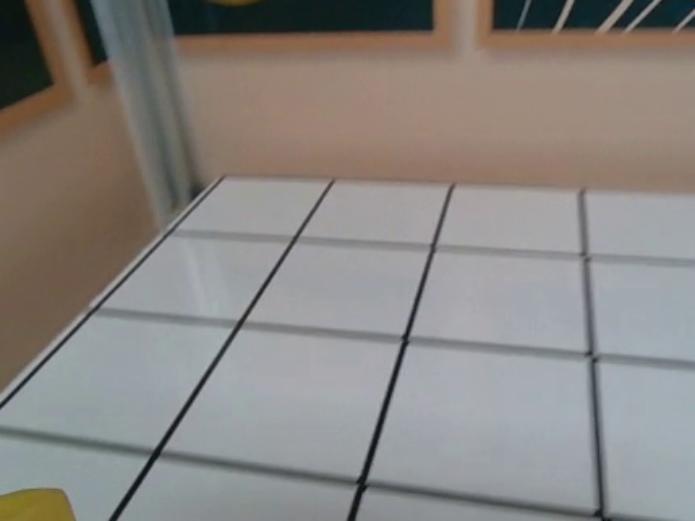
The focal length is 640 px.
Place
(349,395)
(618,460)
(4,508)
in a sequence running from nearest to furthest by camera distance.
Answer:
(4,508) < (618,460) < (349,395)

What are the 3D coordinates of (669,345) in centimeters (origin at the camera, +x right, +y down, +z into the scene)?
(17.1, 4.5, 32.7)

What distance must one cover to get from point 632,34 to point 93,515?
44.5cm

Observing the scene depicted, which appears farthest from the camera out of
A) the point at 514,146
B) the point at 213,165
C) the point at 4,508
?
the point at 213,165

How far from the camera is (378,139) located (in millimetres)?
535

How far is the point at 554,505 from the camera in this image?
0.825ft

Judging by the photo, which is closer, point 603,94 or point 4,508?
point 4,508

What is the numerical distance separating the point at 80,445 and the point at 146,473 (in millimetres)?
42

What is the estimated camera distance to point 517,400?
1.000ft

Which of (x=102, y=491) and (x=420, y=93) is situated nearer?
(x=102, y=491)

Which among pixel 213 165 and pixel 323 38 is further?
pixel 213 165

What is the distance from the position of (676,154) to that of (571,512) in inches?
13.07

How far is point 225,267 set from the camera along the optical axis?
0.437 meters

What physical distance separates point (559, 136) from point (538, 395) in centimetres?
25.8

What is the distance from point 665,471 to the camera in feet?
0.851

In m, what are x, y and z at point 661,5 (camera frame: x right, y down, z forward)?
(0.215, -0.175, 0.433)

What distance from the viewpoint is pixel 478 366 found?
32.8 centimetres

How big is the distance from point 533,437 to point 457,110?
0.298 meters

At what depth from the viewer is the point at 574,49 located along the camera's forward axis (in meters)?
0.462

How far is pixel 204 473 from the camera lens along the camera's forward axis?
0.285 metres

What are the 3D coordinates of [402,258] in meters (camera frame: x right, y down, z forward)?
(0.037, -0.001, 0.426)

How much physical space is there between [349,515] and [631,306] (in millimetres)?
205

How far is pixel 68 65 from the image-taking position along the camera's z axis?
18.70 inches
